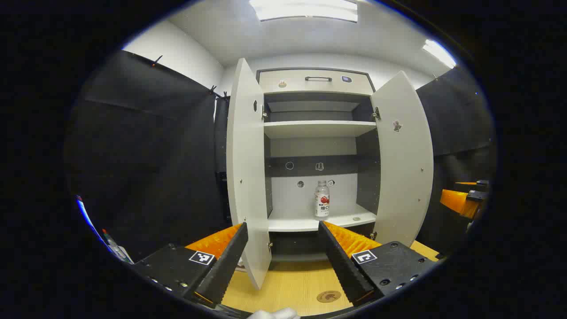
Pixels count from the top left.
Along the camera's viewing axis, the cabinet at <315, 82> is 48cm out.
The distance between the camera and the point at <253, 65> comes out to 143cm.
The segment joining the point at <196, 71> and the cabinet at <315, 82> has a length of 144cm.
